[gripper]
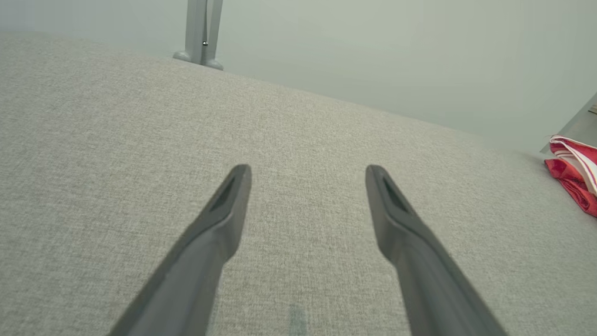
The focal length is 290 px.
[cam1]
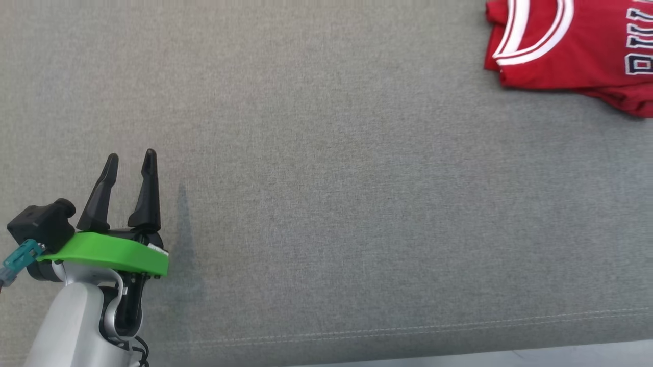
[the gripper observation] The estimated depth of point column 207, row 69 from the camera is thirty-two centimetres.
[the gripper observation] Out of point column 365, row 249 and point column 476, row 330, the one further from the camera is point column 365, row 249.
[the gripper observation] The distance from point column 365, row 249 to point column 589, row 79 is eighty-two centimetres.
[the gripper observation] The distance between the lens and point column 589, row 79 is sixty-three centimetres.
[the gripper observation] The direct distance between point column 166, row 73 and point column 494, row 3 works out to sixty-two centimetres.
